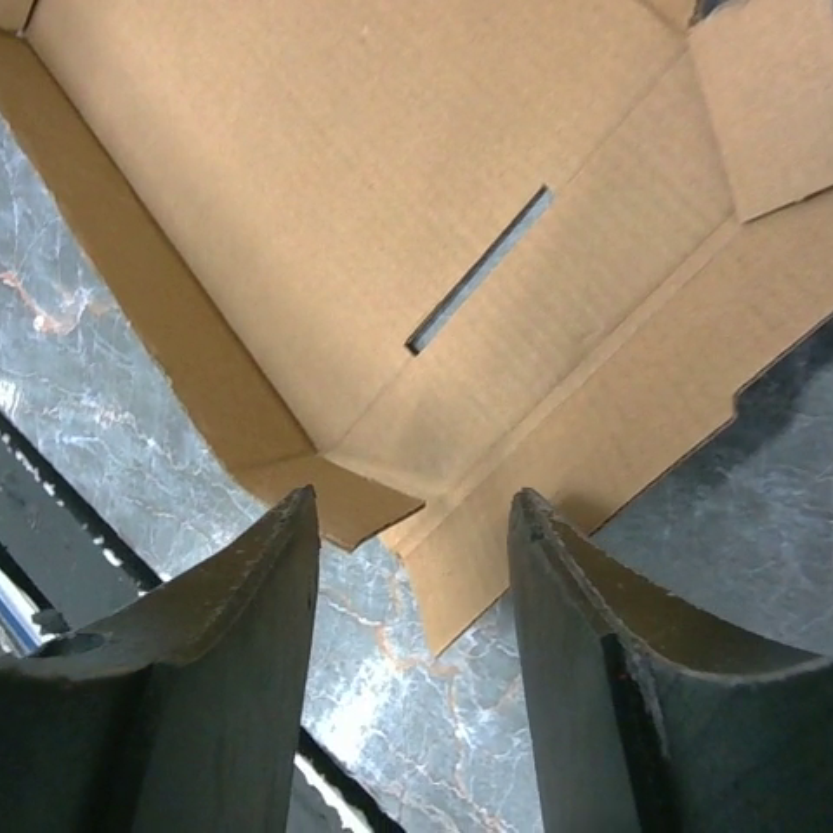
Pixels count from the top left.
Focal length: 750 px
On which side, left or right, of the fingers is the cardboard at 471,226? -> right
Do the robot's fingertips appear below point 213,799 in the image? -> no
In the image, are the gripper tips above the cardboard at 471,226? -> no
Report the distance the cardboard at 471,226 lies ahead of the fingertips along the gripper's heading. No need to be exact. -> approximately 6 cm
